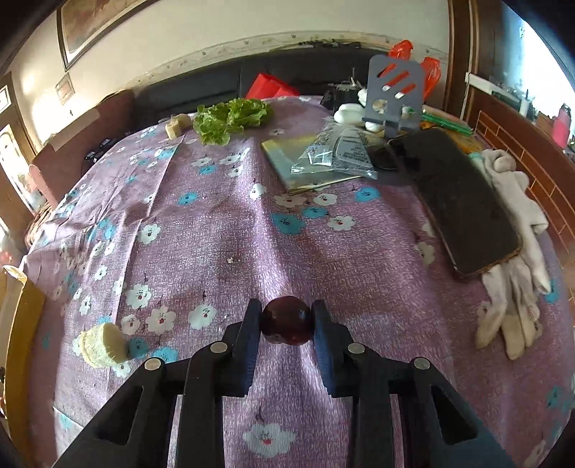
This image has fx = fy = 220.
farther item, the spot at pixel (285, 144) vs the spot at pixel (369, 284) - the spot at pixel (285, 144)
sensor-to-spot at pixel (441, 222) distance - 14.0 centimetres
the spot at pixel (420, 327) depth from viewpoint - 10.3 centimetres
